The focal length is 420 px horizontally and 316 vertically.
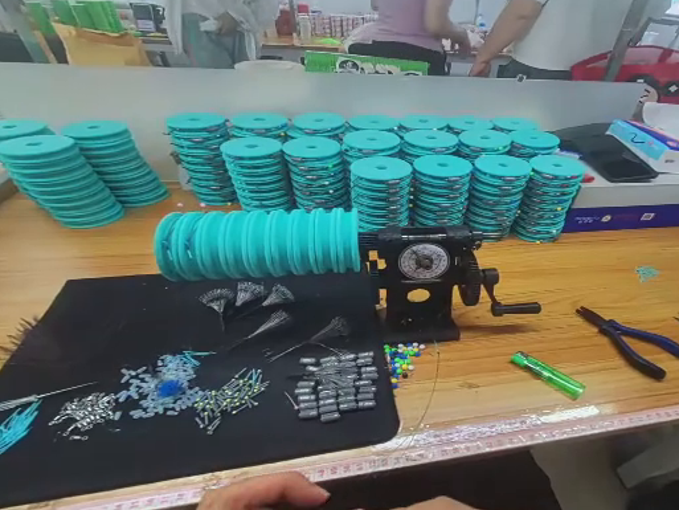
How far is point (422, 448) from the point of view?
370mm

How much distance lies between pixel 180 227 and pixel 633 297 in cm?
53.3

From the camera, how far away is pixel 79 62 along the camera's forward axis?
0.88 m

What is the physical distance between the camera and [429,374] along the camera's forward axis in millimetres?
427

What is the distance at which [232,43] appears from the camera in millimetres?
1755

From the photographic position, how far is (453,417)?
392 millimetres

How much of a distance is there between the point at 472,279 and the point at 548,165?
0.923 feet

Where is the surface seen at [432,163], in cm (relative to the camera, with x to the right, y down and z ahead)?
(12.5, -16.4, 54.2)

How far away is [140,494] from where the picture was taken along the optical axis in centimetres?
37.5

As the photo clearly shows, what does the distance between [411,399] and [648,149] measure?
606 mm

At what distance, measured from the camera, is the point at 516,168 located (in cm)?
52.9

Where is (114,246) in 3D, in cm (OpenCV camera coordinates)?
(-30.2, -1.9, 66.5)

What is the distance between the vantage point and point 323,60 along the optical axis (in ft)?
3.66

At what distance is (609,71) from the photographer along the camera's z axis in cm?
87.2

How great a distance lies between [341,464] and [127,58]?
38.41 inches

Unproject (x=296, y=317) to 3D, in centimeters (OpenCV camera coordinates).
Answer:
(-4.3, 9.1, 49.8)

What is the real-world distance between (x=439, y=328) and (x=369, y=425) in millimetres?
145

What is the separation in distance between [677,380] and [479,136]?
1.586 feet
